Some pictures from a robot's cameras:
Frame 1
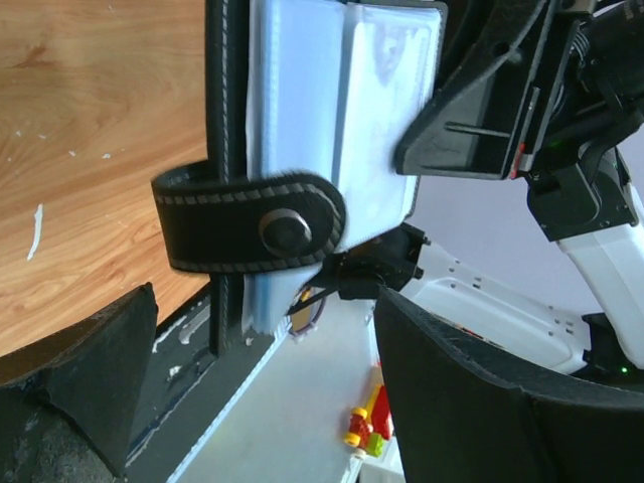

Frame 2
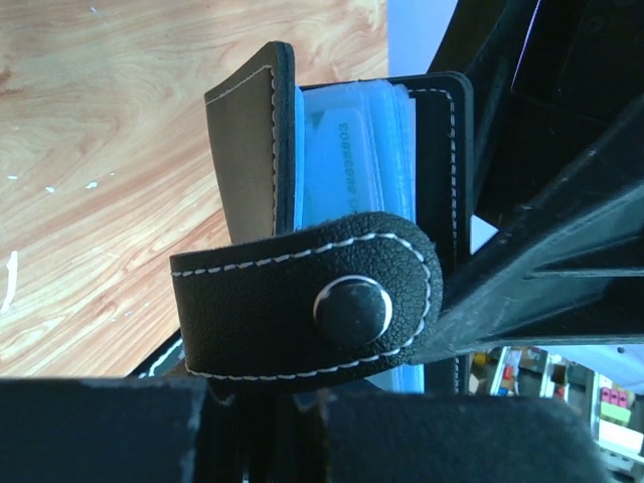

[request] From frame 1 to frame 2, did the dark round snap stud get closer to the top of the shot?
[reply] no
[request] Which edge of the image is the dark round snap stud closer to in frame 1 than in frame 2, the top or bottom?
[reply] top
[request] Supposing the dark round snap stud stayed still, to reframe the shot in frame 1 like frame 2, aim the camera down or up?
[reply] up
